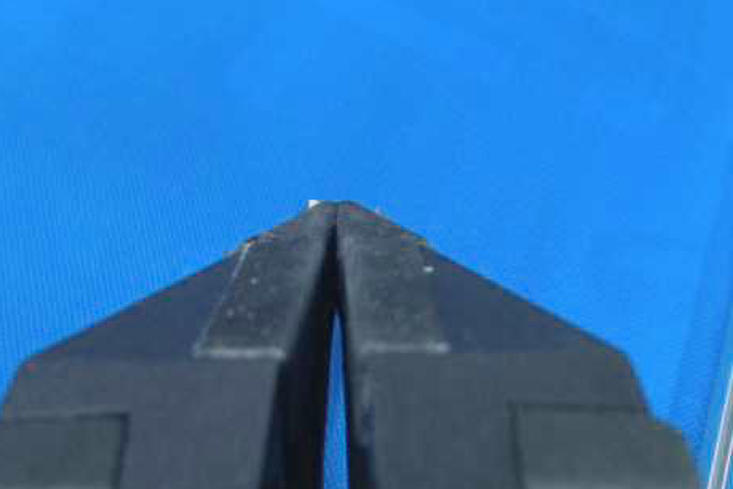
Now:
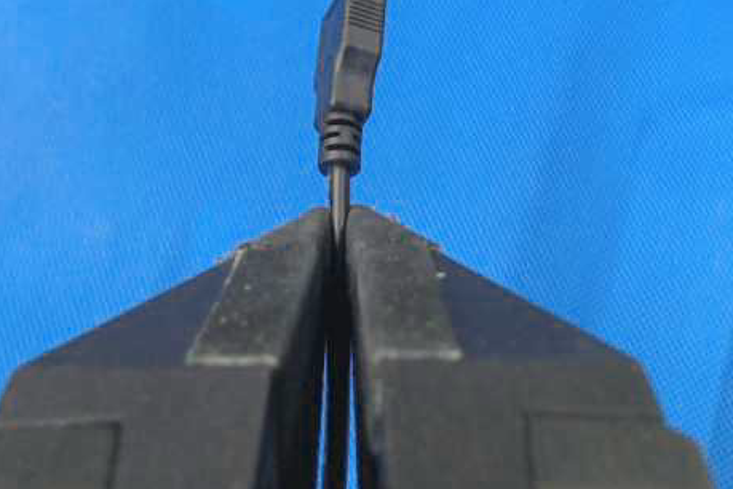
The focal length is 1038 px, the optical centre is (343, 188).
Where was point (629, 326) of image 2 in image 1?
hidden
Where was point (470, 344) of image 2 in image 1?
on the gripper
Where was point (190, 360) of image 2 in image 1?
on the gripper
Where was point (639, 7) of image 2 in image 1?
[595, 162]
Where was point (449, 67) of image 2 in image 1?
[427, 176]
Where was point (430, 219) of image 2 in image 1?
hidden
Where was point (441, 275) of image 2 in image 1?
on the gripper
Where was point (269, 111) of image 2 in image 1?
[263, 179]
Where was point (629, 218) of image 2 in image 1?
hidden
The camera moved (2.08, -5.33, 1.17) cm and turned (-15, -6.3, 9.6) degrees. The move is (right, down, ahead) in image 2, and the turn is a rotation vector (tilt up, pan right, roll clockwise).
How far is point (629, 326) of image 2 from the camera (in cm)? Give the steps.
Match in image 1: hidden, so can't triangulate
Estimated depth ≈ 23.6 cm
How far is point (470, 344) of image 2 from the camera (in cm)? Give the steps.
Match in image 1: it moves with the camera, so can't triangulate
Estimated depth ≈ 9.8 cm
